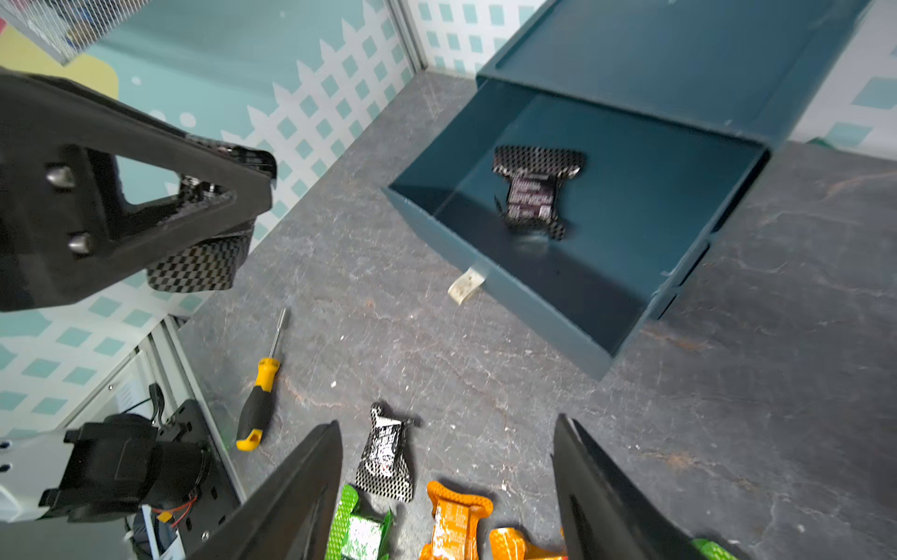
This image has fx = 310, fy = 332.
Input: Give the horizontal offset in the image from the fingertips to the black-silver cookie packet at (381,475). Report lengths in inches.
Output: My estimate is 2.7 inches to the left.
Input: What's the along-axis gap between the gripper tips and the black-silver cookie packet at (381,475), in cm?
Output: 15.1 centimeters forward.
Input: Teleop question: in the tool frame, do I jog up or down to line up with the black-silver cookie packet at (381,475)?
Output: It's down.
